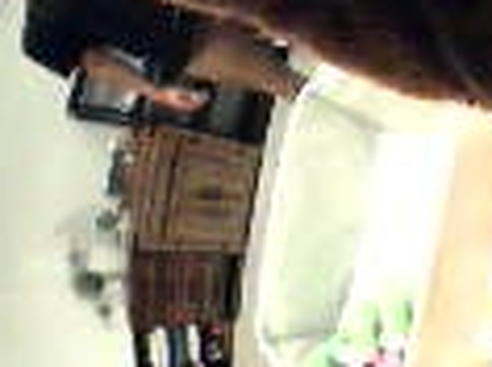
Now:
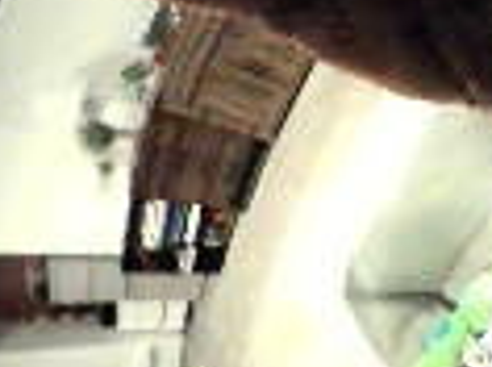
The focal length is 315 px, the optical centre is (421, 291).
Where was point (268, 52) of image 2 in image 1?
[218, 176]
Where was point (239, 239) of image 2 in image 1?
[240, 346]
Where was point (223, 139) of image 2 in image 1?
[200, 261]
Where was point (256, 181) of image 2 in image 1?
[239, 290]
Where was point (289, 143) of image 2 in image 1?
[260, 246]
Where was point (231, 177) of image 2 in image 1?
[216, 293]
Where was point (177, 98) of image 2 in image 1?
[150, 236]
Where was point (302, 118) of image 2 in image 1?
[263, 225]
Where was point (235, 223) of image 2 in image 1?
[232, 332]
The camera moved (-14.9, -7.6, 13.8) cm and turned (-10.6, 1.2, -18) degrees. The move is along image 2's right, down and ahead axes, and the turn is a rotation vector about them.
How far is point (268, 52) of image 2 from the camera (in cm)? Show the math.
Same point in image 1: (218, 176)
Lens distortion: too large to triangulate
Depth ≈ 142.8 cm
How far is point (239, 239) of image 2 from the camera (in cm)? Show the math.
Same point in image 1: (240, 346)
Lens distortion: too large to triangulate
Depth ≈ 214.1 cm
